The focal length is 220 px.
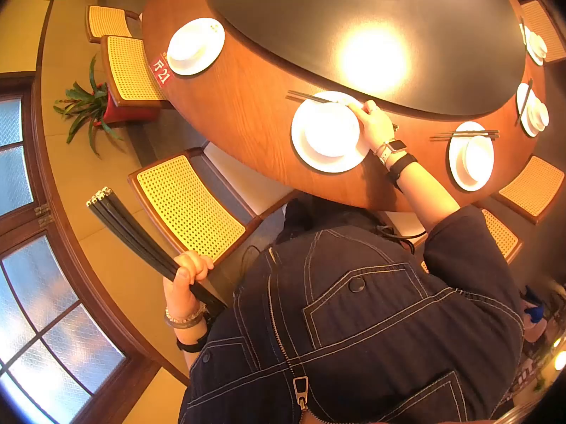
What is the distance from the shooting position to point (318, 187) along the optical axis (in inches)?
20.62

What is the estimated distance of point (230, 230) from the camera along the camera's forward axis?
0.744 meters

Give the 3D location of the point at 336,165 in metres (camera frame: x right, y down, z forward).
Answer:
(0.128, -0.109, 0.497)

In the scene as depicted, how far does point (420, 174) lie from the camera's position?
32.7cm

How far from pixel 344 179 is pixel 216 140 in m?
0.343

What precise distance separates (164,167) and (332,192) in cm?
54.7

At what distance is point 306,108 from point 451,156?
40.0 centimetres

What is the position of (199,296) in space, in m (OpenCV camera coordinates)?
(-0.121, 0.126, 0.286)

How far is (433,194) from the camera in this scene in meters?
0.308

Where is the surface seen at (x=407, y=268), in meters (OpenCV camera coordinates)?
(0.117, 0.055, 0.176)

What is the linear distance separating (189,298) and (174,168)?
1.874ft

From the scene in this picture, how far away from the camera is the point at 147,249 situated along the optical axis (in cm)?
20.4

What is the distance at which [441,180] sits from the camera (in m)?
0.454

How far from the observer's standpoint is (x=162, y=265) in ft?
0.740

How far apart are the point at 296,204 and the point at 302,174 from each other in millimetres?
800

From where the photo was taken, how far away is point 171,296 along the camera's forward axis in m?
0.248

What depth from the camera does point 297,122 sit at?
1.510 ft
